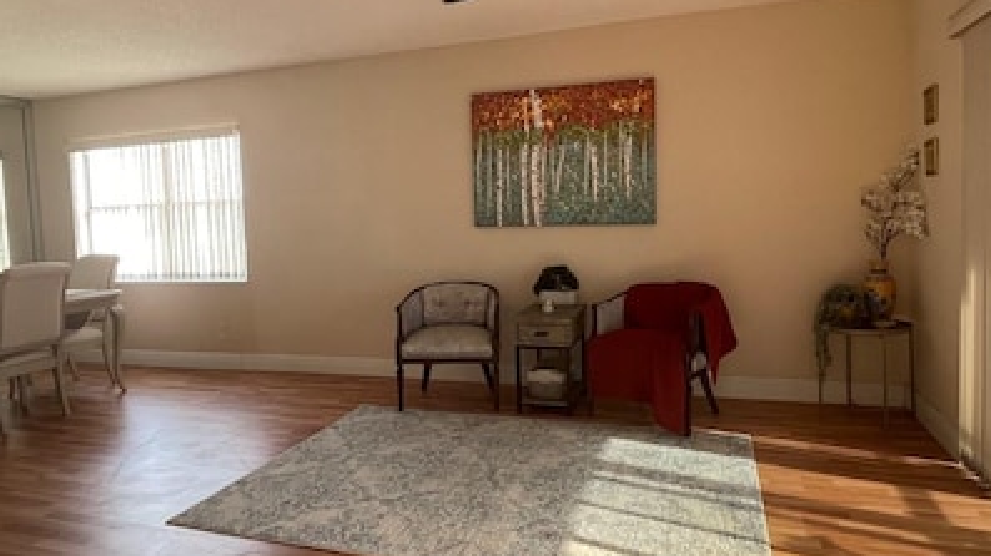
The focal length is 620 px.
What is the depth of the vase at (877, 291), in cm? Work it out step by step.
Endpoints: (873, 258), (888, 321)
Physical span ≈ 36.2 cm
Span in the image = √((888 - 873)² + (321 - 258)²) = 65 px
Depth = focal length · physical span / span in the image = 620 · 36.2 / 65 = 345.3 cm
